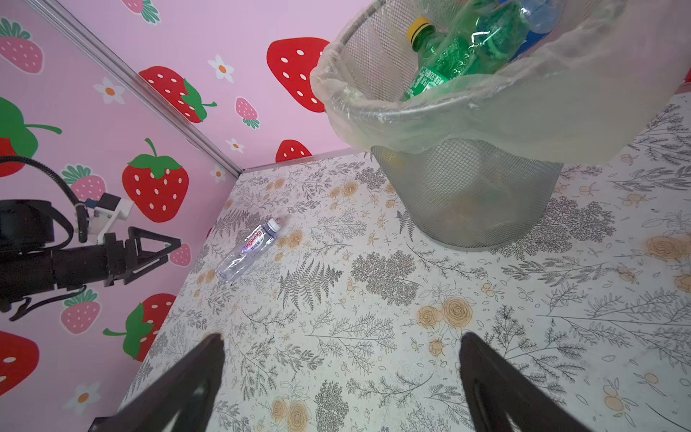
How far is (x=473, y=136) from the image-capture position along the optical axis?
172 millimetres

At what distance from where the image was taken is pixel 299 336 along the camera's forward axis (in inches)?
17.55

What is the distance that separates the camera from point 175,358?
569 millimetres

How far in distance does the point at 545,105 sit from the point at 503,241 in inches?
9.65

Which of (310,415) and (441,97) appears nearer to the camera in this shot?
(441,97)

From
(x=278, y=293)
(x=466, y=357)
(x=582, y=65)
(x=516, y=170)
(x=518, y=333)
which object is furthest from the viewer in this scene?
(x=278, y=293)

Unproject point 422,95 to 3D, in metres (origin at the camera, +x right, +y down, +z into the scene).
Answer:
(0.059, -0.079, 0.177)

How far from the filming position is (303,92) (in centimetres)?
58.1

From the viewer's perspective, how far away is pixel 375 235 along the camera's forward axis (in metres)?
0.478

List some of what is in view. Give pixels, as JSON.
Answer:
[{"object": "bin", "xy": [467, 194]}]

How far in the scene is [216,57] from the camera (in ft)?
1.851

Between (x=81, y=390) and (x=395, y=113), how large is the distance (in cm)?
89.1

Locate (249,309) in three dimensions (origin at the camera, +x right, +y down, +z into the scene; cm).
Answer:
(-20.5, 20.4, 53.8)

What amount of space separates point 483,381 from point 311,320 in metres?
0.410

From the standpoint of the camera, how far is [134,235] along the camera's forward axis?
39.8 cm

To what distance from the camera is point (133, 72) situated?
0.658m

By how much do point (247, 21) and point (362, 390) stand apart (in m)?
0.650

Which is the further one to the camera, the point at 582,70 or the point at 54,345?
the point at 54,345
